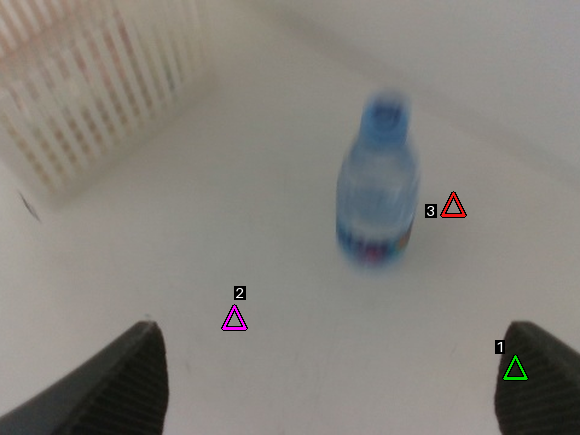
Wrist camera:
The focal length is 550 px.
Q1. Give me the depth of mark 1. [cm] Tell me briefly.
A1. Mark 1 sits about 10.8 cm away.

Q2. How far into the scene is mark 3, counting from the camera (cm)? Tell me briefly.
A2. Roughly 54.3 cm from the viewpoint.

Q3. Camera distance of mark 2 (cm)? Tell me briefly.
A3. It's 47.3 cm away.

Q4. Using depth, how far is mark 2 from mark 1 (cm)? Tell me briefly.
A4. ~38.1 cm

